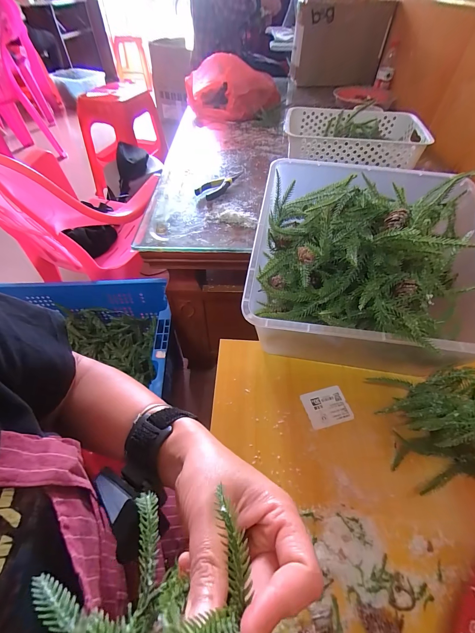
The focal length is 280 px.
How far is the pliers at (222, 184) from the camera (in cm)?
69.3
